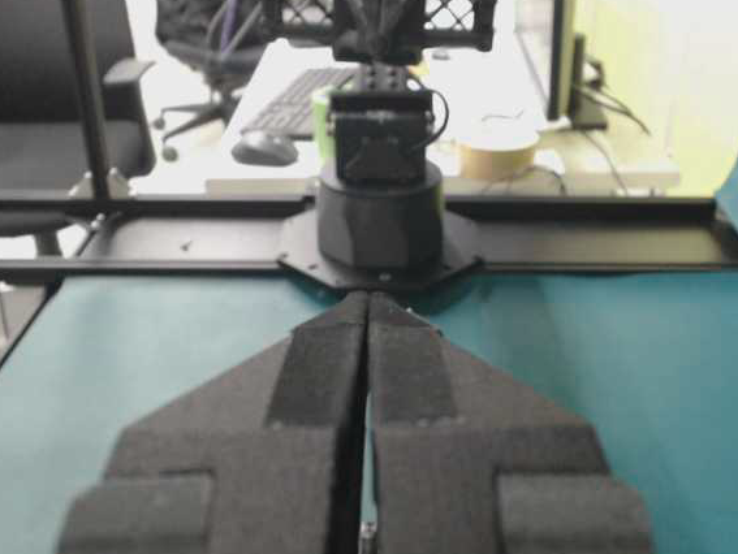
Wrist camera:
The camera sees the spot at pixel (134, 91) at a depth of 1.70 metres.
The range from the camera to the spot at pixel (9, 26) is 1.76 metres.
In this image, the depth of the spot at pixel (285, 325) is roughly 0.73 metres.
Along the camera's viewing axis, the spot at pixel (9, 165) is 1.68 metres out.
